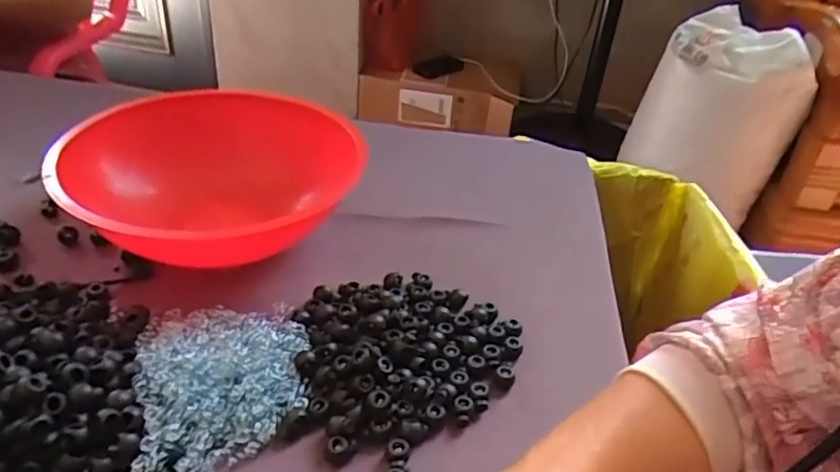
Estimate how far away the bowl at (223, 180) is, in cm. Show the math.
Edge pixels: (40, 166), (365, 166)
Physical size ≈ 29.1 cm
Apparent size = 365 - 40 = 325 px
Focal length ≈ 620 px
Depth = focal length · physical size / apparent size = 620 · 29.1 / 325 = 55.5 cm
